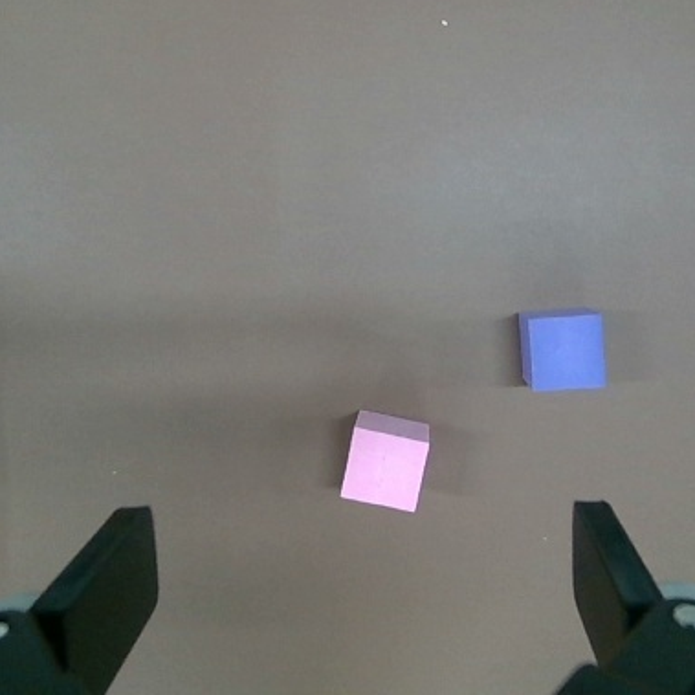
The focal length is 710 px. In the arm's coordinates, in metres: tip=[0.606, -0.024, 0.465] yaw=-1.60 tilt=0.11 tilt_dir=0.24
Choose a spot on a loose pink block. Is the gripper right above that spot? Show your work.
Loose pink block: at (386, 463)
Going straight down, the gripper lands at: (410, 317)
Offset right in the image: about -0.022 m
Offset up in the image: about -0.114 m
Image right, in the arm's axes = (cos(yaw), sin(yaw)) = (cos(-1.60), sin(-1.60)) = (-0.029, -1.000)
Image up, in the arm's axes = (-sin(yaw), cos(yaw)) = (1.000, -0.029)
Move = offset right * image right + offset up * image up = -0.022 * (-0.029, -1.000) + (-0.114) * (1.000, -0.029) = (-0.113, 0.025) m
Goal = tip + move = (0.606, -0.024) + (-0.113, 0.025) = (0.493, 0.001) m
Distance to move = sqrt((-0.113)^2 + 0.025^2) = 0.116 m
Lined up (within 0.02 m)? 0.116 >= 0.02, so no
